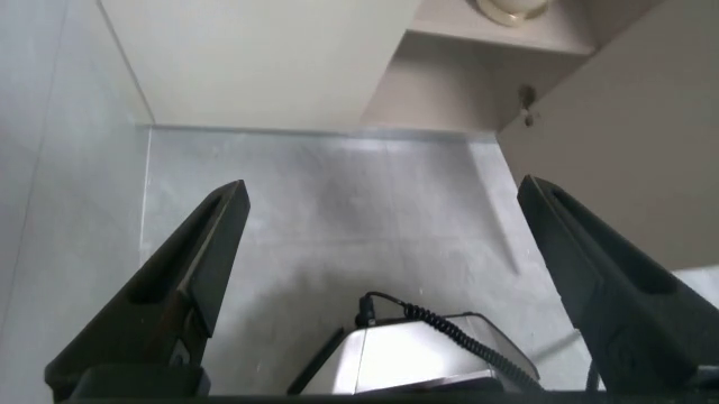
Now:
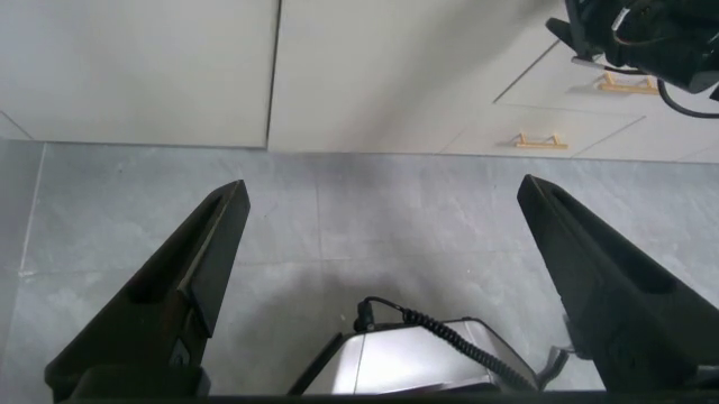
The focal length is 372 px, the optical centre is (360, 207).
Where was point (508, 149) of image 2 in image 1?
hidden
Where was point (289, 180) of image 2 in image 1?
[364, 163]
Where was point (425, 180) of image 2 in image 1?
[483, 164]
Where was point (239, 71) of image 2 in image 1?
[364, 59]
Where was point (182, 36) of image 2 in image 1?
[331, 28]
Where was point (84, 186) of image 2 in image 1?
[186, 169]
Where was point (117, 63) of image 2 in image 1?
[264, 52]
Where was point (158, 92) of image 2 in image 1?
[286, 79]
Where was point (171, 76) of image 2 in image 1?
[304, 64]
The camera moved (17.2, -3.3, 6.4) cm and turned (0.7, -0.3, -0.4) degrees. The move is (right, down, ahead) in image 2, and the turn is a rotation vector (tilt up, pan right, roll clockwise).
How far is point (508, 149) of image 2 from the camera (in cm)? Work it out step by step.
Same point in image 1: hidden, so can't triangulate
Depth by eye ≈ 85.2 cm
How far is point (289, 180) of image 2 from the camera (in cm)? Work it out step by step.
Same point in image 1: (364, 163)
Lens distortion: small
Without the rotation = (364, 163) rotated by (-0.7, 0.3, 0.4) degrees = (366, 168)
Disparity in x = 366 - 289 = 77 px
Pixels from centre = 366 - 360 = 6 px
Depth = (focal length * move right - pixels from centre * move ahead) / disparity = (372 * 17.2 - 6 * 6.4) / 77 = (6398.4 - 38.4) / 77 = 6360 / 77 = 82.6 cm
